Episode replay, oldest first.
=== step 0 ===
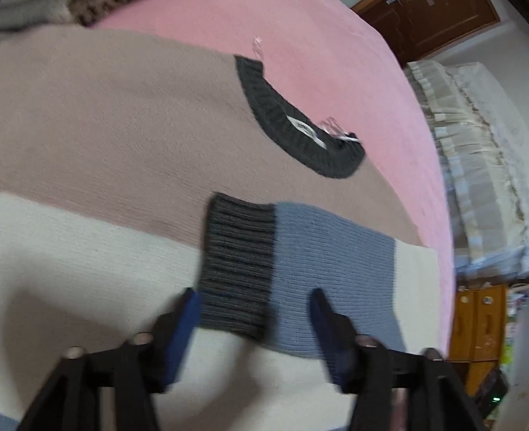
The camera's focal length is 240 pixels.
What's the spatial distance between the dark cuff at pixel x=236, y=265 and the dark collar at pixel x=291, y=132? Estimated: 0.125 m.
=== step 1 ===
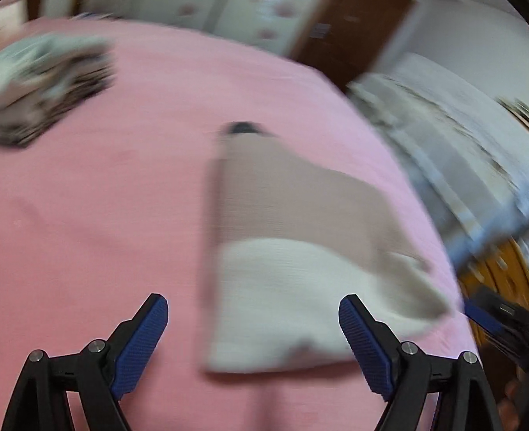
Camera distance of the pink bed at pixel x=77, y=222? I'd estimate 0.169 m.
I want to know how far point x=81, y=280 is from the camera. Estimated at 0.142 m.
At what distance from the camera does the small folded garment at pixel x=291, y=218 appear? 0.198 m or so.
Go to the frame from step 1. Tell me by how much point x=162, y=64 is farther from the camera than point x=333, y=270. Point x=162, y=64 is 0.337 m farther back.
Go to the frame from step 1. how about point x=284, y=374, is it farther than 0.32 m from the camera no
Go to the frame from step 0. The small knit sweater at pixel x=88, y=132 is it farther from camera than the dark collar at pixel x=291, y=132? no
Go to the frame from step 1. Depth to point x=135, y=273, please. It's about 0.168 m away.
